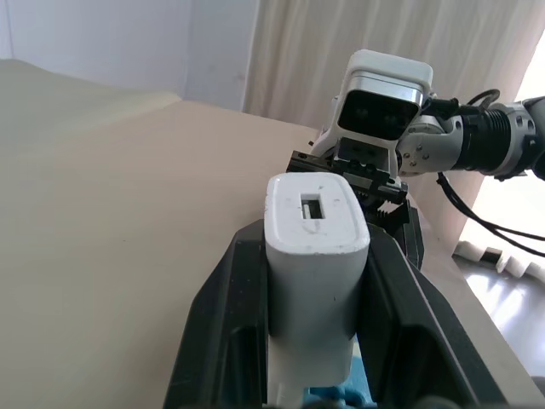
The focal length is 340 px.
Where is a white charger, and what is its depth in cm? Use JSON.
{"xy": [314, 273], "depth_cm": 6.8}
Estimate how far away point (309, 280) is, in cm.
6.9
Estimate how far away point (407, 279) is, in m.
0.066
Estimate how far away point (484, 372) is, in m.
0.056
